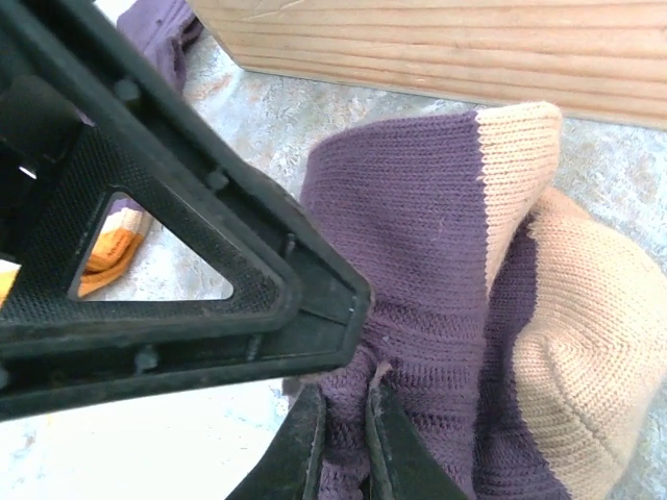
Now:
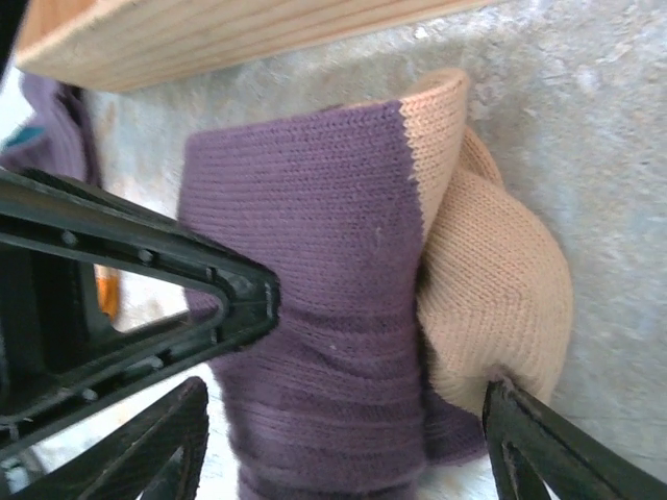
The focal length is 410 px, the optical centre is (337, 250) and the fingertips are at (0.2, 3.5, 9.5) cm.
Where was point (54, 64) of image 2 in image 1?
[236, 6]
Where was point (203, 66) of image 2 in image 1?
[392, 80]
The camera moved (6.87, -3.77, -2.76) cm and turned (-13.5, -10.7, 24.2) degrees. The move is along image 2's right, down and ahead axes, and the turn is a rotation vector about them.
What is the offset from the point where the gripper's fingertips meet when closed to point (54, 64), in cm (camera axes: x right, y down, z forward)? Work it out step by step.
In image 1: (236, 6)
Lens distortion: small
Corrected for the turn = (236, 6) rotated by (13.5, 10.7, -24.2) degrees = (180, -67)
Parallax in y = -67 - 64 = -131 px
Pixels from centre = -67 - 250 = -317 px
Depth = (focal length · move down - pixels from centre · move ahead) / parallax = (410 · (-3.77) - (-317) · (-2.76)) / (-131) = (-1545.7 - 874.92) / (-131) = -2420.62 / (-131) = 18.5 cm
Right of the camera ≈ -13.0 cm
Down from the camera ≈ -8.6 cm
Offset = (right, down, depth) - fingertips = (-13.0, -8.6, 18.5) - (0.2, 3.5, 9.5) = (-13.2, -12.1, 9.0) cm
Is that point where the fingertips would close? no
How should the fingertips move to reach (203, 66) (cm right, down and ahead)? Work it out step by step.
In image 1: (392, 80)
Lens distortion: small
Corrected for the turn = (392, 80) rotated by (13.5, 10.7, -24.2) degrees = (373, -80)
Parallax in x = 373 - 203 = 170 px
Pixels from centre = 373 - 337 = 36 px
Depth = (focal length · move right - pixels from centre · move ahead) / parallax = (410 · 6.87 - 36 · (-2.76)) / 170 = (2816.7 - (-99.36)) / 170 = 2916.06 / 170 = 17.2 cm
Right of the camera = (x - centre x) · depth / focal length = (203 - 337) · 17.2 / 410 = -5.6 cm
Down from the camera = (y - centre y) · depth / focal length = (66 - 250) · 17.2 / 410 = -7.7 cm
Offset = (right, down, depth) - fingertips = (-5.6, -7.7, 17.2) - (0.2, 3.5, 9.5) = (-5.8, -11.2, 7.7) cm
Is that point where the fingertips would close? no
